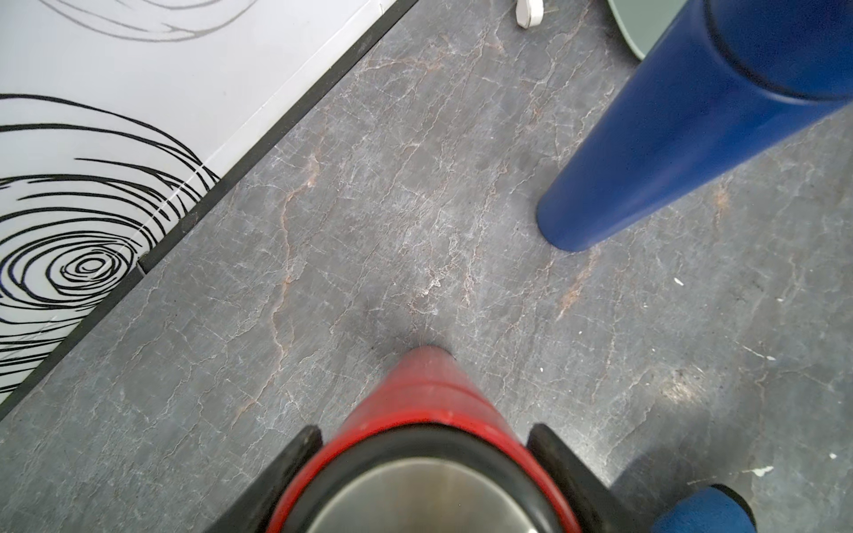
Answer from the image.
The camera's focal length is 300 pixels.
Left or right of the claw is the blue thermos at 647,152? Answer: right
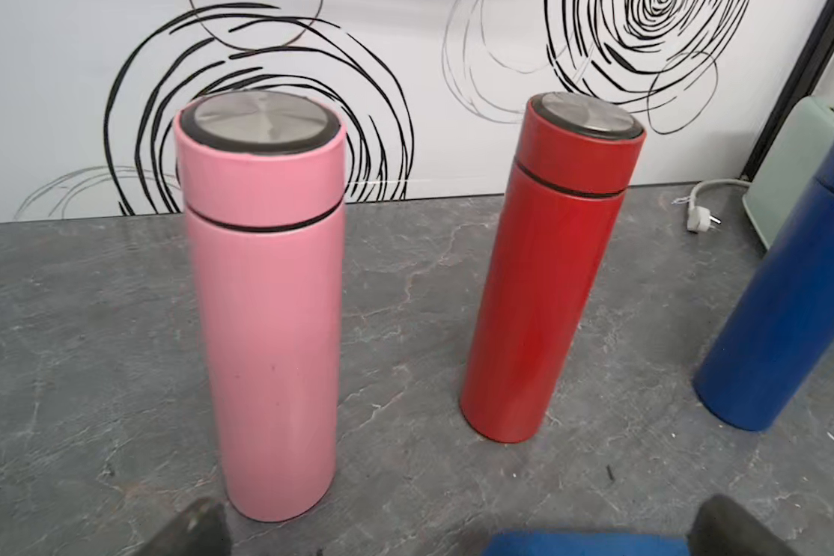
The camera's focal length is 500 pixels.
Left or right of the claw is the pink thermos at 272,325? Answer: left
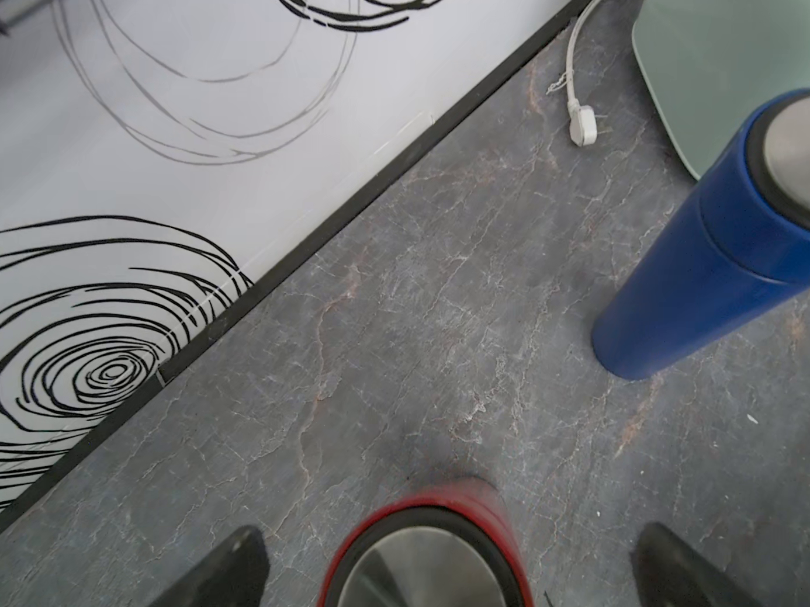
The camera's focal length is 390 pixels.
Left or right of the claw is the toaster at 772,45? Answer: right
